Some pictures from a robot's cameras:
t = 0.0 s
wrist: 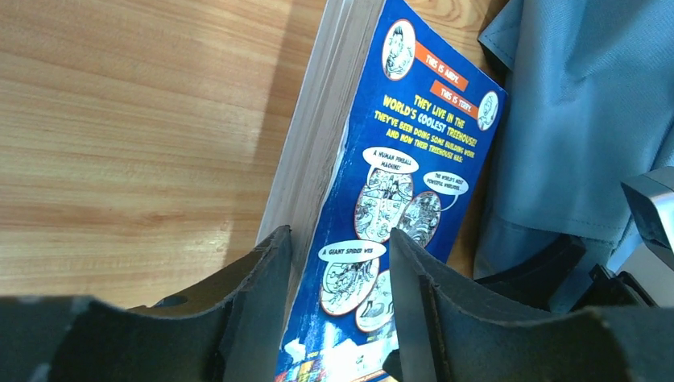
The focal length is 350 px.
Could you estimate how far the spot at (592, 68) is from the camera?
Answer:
Around 203 mm.
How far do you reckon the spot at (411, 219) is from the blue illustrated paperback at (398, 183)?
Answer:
Around 27 mm.
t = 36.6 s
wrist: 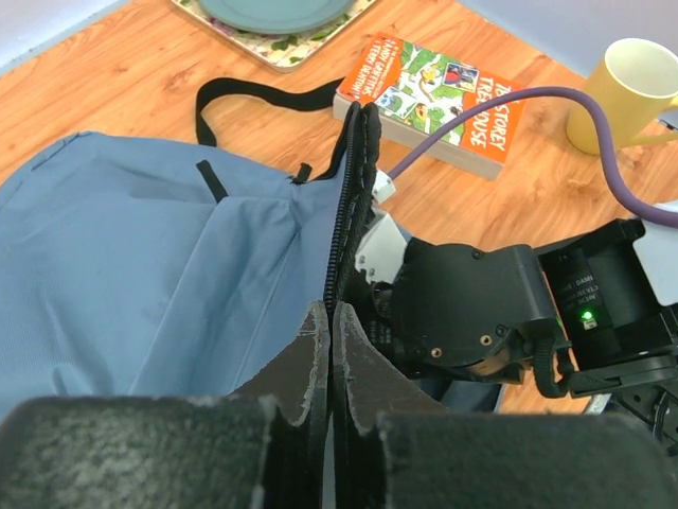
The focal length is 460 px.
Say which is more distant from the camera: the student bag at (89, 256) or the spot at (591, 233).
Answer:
The student bag at (89, 256).
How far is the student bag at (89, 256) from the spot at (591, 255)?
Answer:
Around 320 mm.
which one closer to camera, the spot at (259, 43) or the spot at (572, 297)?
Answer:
The spot at (572, 297).
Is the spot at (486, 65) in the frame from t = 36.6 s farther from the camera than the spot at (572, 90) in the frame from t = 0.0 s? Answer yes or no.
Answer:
Yes.
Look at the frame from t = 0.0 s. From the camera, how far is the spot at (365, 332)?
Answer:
Around 190 mm.
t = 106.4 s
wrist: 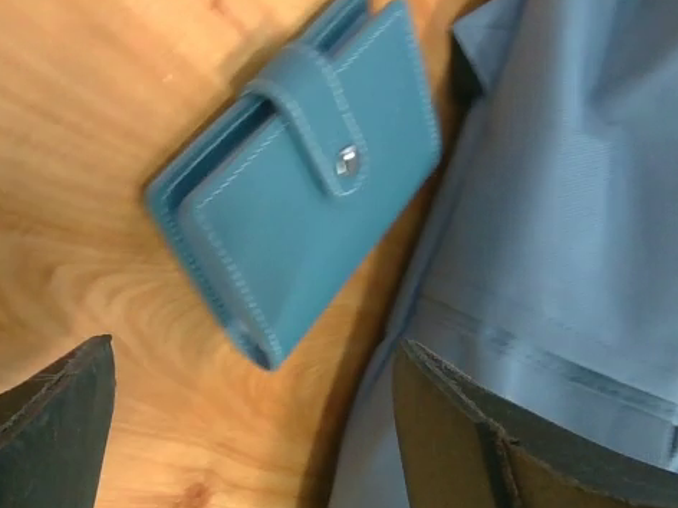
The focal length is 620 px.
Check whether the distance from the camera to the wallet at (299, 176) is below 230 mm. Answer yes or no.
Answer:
Yes.
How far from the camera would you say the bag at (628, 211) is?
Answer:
Around 237 mm.
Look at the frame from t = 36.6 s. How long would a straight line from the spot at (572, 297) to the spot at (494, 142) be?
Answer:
Around 291 mm.
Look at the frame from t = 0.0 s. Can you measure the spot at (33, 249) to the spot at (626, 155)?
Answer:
Around 293 mm.
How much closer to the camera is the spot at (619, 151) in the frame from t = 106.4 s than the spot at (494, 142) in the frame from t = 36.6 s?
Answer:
251 mm.
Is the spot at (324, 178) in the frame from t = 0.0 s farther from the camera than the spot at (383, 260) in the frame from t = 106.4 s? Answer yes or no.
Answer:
No.
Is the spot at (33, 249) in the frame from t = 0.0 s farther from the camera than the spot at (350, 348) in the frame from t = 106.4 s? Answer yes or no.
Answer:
No.
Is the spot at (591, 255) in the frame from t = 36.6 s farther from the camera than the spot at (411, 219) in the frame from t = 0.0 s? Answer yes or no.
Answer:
Yes.
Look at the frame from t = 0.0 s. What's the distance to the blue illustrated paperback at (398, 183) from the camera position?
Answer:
Around 168 mm.
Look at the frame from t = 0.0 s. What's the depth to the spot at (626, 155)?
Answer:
Around 205 mm.
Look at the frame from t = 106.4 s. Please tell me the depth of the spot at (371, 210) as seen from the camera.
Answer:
Around 213 mm.
